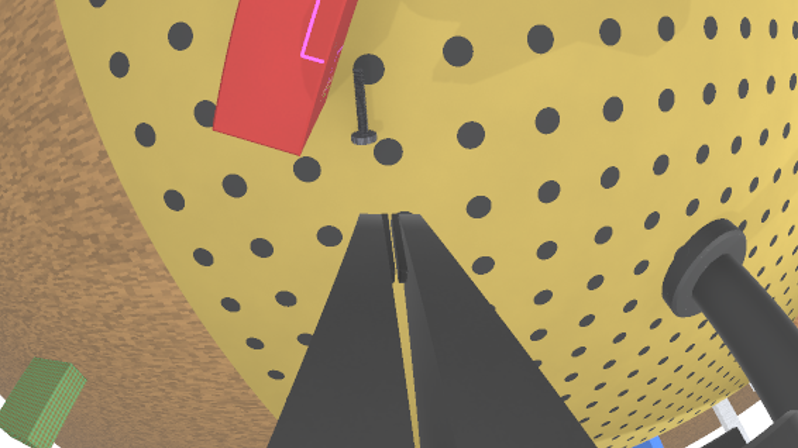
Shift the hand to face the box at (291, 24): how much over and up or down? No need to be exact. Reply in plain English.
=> The gripper is lined up with the box once it moves 0.03 meters to the left and 0.06 meters up.
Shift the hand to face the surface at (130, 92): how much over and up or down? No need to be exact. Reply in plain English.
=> The gripper is lined up with the surface at (130, 92) once it moves 0.13 meters to the left and 0.03 meters up.
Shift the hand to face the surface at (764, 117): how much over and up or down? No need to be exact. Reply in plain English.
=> The gripper is lined up with the surface at (764, 117) once it moves 0.29 meters to the right and 0.04 meters up.
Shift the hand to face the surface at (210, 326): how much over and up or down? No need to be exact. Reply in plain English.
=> The gripper is lined up with the surface at (210, 326) once it moves 0.12 meters to the left and 0.14 meters down.
